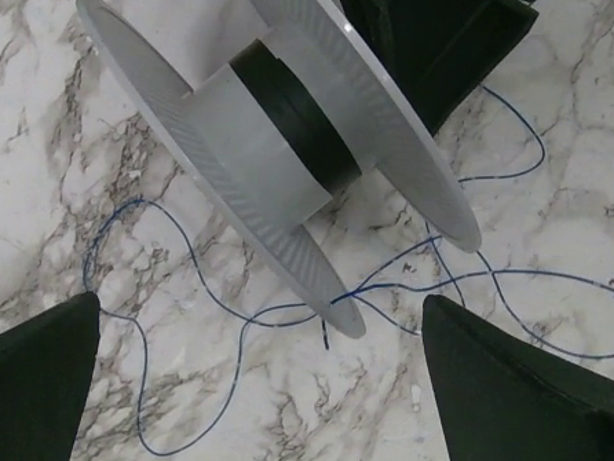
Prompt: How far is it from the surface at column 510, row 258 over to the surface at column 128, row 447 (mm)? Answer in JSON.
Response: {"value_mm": 300}

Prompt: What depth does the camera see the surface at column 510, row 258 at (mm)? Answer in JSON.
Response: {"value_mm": 363}

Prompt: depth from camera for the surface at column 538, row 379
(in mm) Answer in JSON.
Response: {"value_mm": 88}

